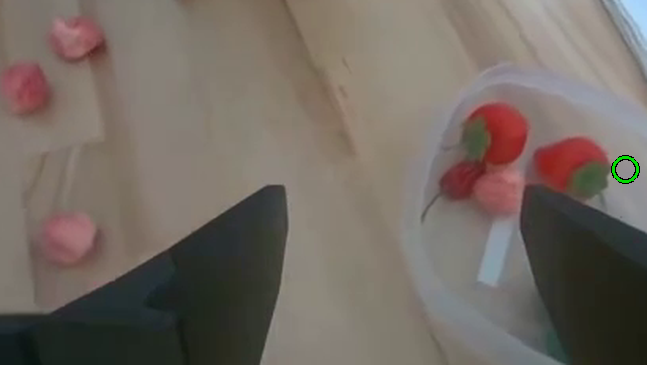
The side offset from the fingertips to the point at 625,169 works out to 16.6 cm right.
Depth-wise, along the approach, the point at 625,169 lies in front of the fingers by 21.2 cm.
